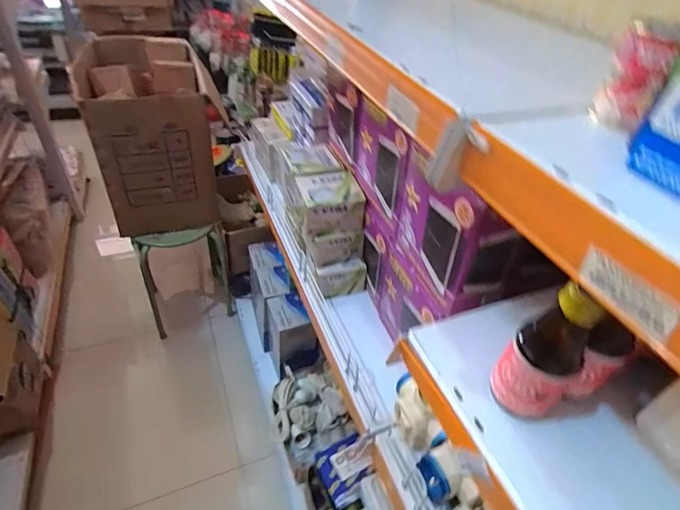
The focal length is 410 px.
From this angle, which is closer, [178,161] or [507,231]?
[507,231]

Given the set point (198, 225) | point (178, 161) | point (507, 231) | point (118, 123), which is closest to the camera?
point (507, 231)

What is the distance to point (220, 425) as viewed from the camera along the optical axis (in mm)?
1760

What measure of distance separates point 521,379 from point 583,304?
0.084 m

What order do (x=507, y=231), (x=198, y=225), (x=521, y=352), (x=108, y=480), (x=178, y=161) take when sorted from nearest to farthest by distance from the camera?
(x=521, y=352)
(x=507, y=231)
(x=178, y=161)
(x=198, y=225)
(x=108, y=480)

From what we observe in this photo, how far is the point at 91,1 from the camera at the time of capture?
213.2cm

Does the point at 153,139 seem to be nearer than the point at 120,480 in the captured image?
Yes

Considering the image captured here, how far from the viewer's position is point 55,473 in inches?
61.52

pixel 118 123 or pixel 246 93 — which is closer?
pixel 118 123

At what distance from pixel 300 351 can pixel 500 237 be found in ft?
3.369

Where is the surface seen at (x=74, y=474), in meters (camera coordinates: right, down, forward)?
(-1.008, 0.835, 1.596)

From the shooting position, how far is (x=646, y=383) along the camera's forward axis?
373 mm

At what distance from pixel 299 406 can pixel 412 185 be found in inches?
34.73

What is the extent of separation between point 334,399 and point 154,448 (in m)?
1.009

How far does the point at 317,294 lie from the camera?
30.68 inches

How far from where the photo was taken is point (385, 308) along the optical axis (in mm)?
711

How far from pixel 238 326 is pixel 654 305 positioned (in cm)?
167.2

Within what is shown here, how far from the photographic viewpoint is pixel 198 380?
1.722m

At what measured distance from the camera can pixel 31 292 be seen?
1.503 meters

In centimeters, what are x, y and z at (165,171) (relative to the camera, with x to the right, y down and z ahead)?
(-53.4, -25.7, 124.4)

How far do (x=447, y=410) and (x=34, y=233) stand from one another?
5.643 ft

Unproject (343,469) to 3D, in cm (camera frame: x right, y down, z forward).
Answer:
(0.8, 48.6, 94.3)

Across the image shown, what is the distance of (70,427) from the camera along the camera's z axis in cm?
159.2
